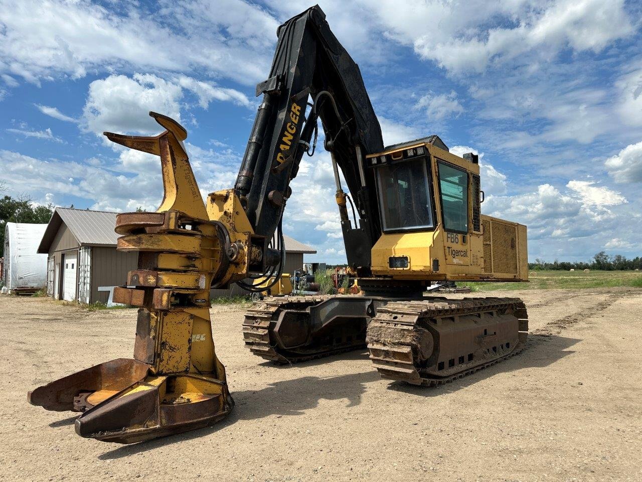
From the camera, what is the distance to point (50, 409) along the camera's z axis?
185 inches

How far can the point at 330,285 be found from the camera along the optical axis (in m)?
25.7

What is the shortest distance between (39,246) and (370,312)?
28781mm

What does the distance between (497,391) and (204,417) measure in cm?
403

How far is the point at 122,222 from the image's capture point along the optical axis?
4773mm

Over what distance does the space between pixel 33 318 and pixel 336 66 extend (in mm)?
15121

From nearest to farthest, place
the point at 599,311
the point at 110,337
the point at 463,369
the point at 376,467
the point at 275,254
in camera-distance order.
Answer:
the point at 376,467 → the point at 275,254 → the point at 463,369 → the point at 110,337 → the point at 599,311

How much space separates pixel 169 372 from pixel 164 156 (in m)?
2.27

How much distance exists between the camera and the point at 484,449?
4309 mm

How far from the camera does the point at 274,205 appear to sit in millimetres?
6168

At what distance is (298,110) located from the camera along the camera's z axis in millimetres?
6543

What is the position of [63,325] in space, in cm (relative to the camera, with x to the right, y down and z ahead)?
(-812, 267, 1470)

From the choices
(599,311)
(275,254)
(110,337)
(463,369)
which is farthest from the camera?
(599,311)

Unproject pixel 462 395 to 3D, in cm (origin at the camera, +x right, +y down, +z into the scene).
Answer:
(189, 207, 621)

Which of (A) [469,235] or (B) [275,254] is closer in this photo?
(B) [275,254]

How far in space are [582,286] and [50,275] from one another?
1403 inches

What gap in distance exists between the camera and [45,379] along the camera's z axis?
7.13 meters

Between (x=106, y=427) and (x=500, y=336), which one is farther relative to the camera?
(x=500, y=336)

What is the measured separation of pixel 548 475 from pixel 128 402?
11.9ft

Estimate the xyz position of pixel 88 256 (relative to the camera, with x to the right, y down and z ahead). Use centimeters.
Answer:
(-1080, 73, 2155)

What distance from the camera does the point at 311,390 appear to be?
6402 mm

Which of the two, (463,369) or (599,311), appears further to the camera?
(599,311)

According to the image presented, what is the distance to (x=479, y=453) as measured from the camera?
421cm
